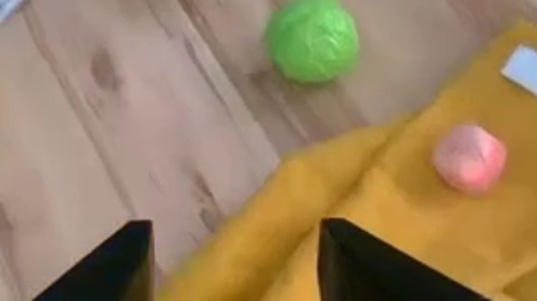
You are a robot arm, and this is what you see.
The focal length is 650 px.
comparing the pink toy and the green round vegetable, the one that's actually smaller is the pink toy.
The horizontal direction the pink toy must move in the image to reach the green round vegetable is left.
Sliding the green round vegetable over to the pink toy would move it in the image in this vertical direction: down.
